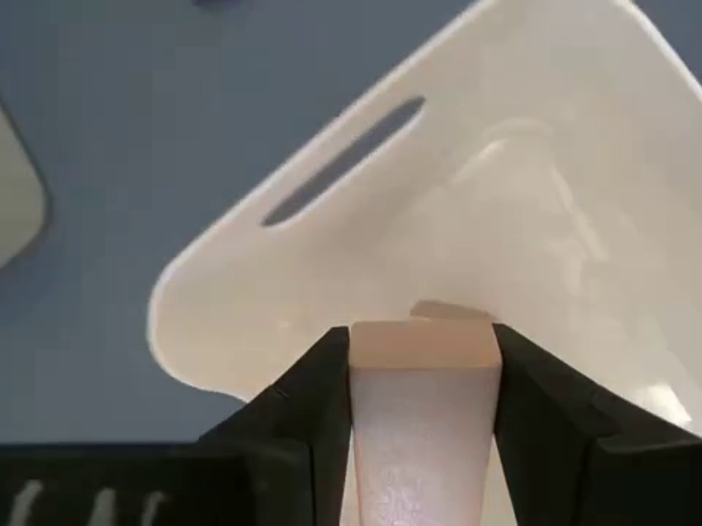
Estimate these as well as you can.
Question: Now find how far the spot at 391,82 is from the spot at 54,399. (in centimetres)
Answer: 24.6 centimetres

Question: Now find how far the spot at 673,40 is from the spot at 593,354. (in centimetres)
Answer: 11.2 centimetres

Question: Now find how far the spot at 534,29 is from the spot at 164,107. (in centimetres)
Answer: 16.6 centimetres

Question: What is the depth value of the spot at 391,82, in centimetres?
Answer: 10.4 centimetres

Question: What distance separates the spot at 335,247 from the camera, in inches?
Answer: 7.5 inches

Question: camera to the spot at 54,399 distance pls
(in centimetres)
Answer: 25.0 centimetres

